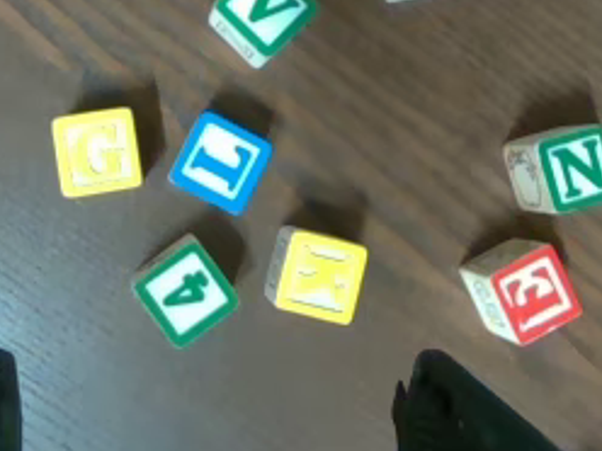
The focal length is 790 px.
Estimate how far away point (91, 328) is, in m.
0.320
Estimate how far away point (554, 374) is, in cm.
33.3
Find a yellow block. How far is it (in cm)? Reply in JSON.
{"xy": [93, 134], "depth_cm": 29.5}
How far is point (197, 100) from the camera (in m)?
0.329
